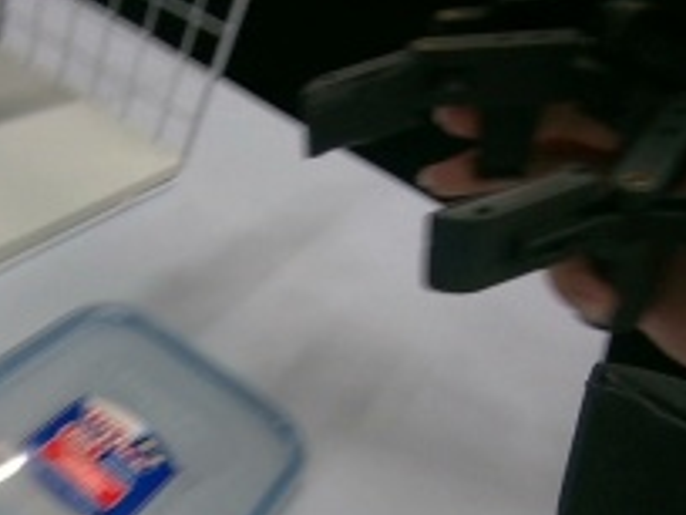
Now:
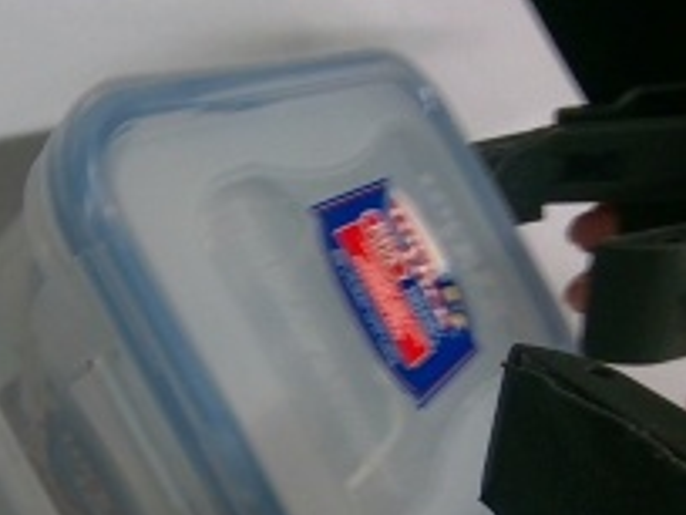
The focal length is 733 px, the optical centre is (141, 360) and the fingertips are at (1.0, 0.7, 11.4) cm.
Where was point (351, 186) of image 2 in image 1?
[51, 415]
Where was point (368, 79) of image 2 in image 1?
[73, 334]
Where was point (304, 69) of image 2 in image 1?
[16, 357]
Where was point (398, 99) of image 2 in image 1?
[100, 333]
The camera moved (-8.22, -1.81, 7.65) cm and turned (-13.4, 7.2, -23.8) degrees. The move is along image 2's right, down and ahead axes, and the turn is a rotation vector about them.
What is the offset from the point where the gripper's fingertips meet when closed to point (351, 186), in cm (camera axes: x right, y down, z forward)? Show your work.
Match in image 1: (51, 415)
Lens distortion: small
Corrected for the turn = (51, 415) rotated by (13.4, -7.2, 23.8) degrees = (-24, 184)
Parallax in x = -24 - 351 = -375 px
Pixels from centre = -24 - 141 = -165 px
Depth = (focal length * move right - pixels from centre * move ahead) / parallax = (733 * (-8.22) - (-165) * 7.65) / (-375) = (-6025.26 - (-1262.25)) / (-375) = -4763.01 / (-375) = 12.7 cm
Right of the camera = (x - centre x) * depth / focal length = (351 - 141) * 12.7 / 733 = 3.6 cm
Down from the camera = (y - centre y) * depth / focal length = (186 - 360) * 12.7 / 733 = -3.0 cm
Offset = (right, down, depth) - fingertips = (3.6, -3.0, 12.7) - (1.0, 0.7, 11.4) = (2.6, -3.7, 1.3) cm
Is that point where the fingertips would close? no
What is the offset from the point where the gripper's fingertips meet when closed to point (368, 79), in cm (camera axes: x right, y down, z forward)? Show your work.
Match in image 1: (73, 334)
Lens distortion: small
Corrected for the turn = (73, 334) rotated by (13.4, -7.2, 23.8) degrees = (30, 113)
Parallax in x = 30 - 368 = -338 px
Pixels from centre = 30 - 141 = -111 px
Depth = (focal length * move right - pixels from centre * move ahead) / parallax = (733 * (-8.22) - (-111) * 7.65) / (-338) = (-6025.26 - (-849.15)) / (-338) = -5176.11 / (-338) = 15.3 cm
Right of the camera = (x - centre x) * depth / focal length = (368 - 141) * 15.3 / 733 = 4.7 cm
Down from the camera = (y - centre y) * depth / focal length = (79 - 360) * 15.3 / 733 = -5.9 cm
Offset = (right, down, depth) - fingertips = (4.7, -5.9, 15.3) - (1.0, 0.7, 11.4) = (3.7, -6.6, 3.9) cm
Is that point where the fingertips would close? no
